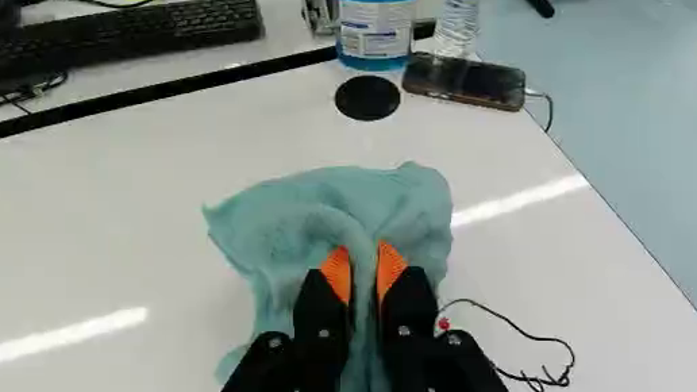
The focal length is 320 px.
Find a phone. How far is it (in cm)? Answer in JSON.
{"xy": [466, 84], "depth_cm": 44.1}
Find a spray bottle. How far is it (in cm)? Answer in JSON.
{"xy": [376, 18], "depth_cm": 40.6}
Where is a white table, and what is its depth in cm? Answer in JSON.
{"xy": [66, 223], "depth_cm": 34.2}
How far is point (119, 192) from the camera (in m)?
0.365
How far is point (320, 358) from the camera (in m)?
0.115
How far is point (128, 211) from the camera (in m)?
0.352
